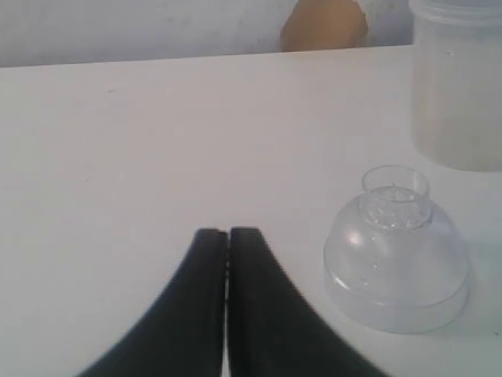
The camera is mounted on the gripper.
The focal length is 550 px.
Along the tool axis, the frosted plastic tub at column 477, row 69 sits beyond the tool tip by 301 mm.
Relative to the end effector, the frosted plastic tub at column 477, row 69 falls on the right.
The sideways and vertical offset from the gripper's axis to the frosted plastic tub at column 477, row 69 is 192 mm right and 45 mm down.
